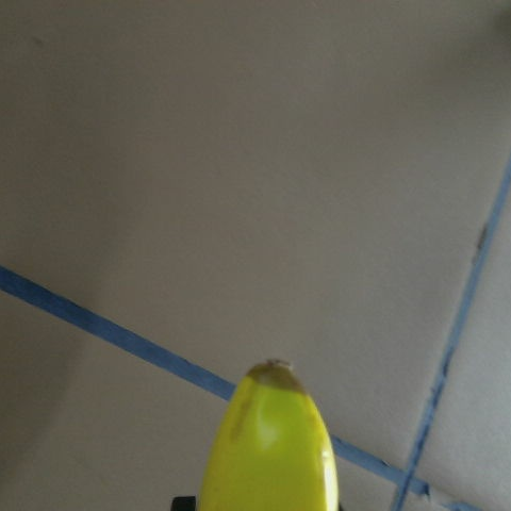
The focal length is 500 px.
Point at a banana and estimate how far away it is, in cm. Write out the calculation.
Location: (270, 460)
Endpoints: (216, 435), (328, 435)
Span in pixels = 328 - 216 = 112 px
Actual span: about 3.1 cm
Depth = focal length * actual span / span in pixels = 500 * 3.1 / 112 = 13.8 cm
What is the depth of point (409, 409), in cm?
34.3
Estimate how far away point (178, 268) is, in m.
0.275
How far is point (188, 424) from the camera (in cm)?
27.6
